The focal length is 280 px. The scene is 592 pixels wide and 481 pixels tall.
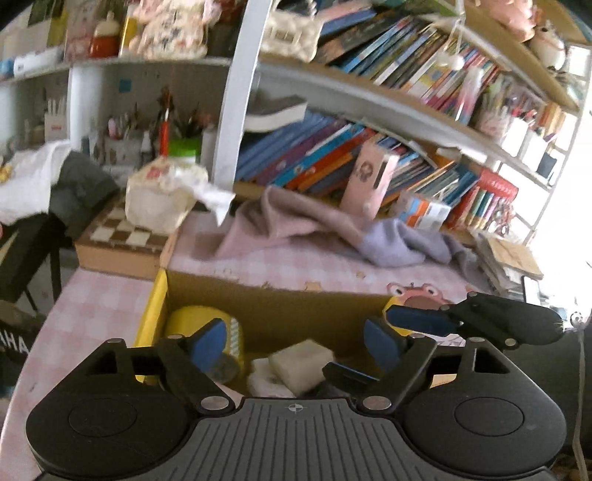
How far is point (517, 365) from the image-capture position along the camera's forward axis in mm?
106

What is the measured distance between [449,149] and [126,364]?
83.9 cm

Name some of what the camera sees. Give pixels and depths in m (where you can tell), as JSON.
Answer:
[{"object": "yellow tape roll", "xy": [199, 323]}, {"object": "pink-and-lilac cloth", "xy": [315, 229], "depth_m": 0.499}, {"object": "yellow cardboard box", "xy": [276, 307], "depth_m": 0.263}, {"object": "checked tablecloth", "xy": [100, 300], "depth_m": 0.300}, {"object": "whitish sponge block", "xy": [302, 365], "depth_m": 0.250}]

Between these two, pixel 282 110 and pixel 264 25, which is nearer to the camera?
pixel 264 25

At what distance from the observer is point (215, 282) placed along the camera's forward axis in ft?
0.786

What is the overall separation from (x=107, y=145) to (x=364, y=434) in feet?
2.533

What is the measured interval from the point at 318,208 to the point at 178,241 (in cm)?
25.5

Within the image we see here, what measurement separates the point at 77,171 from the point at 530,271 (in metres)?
1.040

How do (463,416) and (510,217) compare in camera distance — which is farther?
(510,217)

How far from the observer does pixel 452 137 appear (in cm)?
70.6

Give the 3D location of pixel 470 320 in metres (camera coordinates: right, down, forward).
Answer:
(0.113, 0.043, 0.151)

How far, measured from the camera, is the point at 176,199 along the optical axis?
342 mm

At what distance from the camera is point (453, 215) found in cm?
71.0

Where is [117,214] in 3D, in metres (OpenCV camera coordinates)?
(-0.294, -0.066, 0.378)

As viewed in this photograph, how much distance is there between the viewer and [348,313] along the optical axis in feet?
0.914

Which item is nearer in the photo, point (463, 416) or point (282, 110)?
point (463, 416)

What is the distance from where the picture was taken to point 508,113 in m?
0.444

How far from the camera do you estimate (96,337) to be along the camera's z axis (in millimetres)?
258
